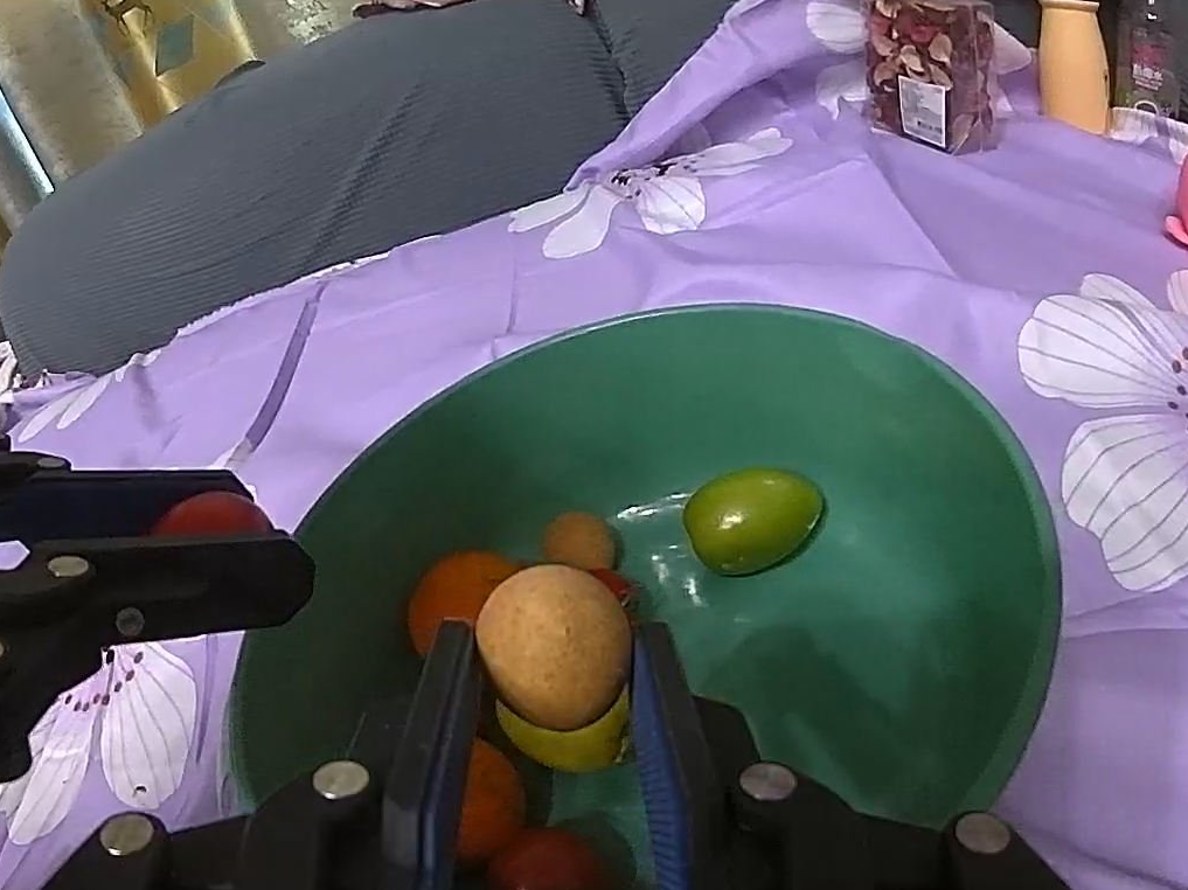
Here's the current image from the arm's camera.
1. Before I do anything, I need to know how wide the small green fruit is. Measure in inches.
1.8 inches
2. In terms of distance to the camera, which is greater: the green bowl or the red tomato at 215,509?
the green bowl
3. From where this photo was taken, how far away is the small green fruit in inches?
8.7 inches
